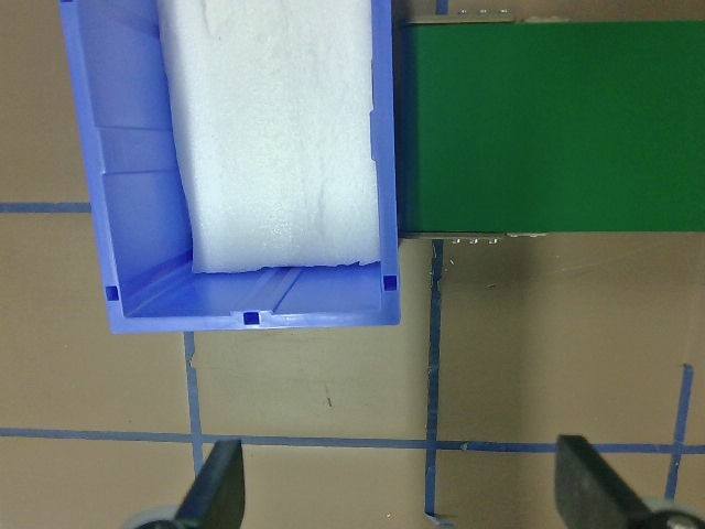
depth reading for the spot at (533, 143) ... 38 centimeters.
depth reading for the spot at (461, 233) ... 39 centimeters.
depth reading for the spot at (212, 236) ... 44 centimeters.
